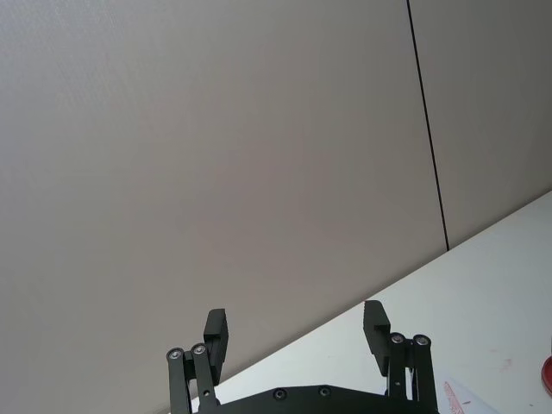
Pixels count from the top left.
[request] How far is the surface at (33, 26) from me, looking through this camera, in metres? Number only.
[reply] 0.290
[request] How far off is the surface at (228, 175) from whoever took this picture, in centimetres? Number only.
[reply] 38.6
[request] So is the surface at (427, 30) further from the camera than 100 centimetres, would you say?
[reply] no
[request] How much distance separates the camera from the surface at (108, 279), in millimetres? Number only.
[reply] 344
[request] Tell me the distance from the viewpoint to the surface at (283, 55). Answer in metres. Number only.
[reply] 0.396
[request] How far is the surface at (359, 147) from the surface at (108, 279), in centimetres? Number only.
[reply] 34.6
